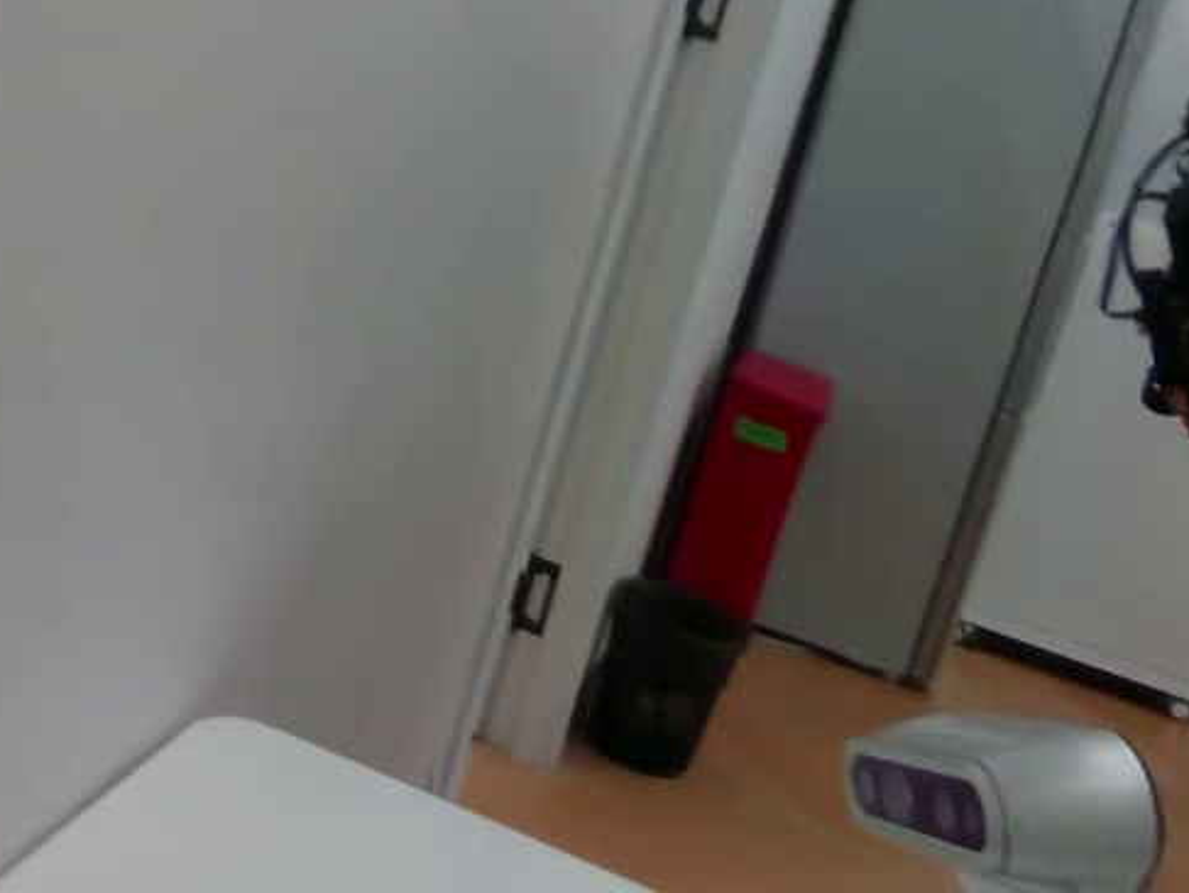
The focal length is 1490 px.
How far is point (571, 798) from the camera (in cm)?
237.5
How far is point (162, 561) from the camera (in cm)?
63.9
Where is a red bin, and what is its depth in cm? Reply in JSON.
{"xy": [749, 480], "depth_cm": 283.7}
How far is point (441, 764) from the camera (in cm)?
144.5
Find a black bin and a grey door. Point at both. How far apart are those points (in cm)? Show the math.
Black bin: at (659, 669), depth ~ 248.8 cm
Grey door: at (984, 209), depth ~ 293.5 cm
Difference across the image ~ 106.5 cm
Depth difference = 293.5 - 248.8 = 44.7 cm
Total distance = sqrt(difference across the image**2 + depth difference**2) = sqrt(106.5**2 + 44.7**2) = 115.5 cm
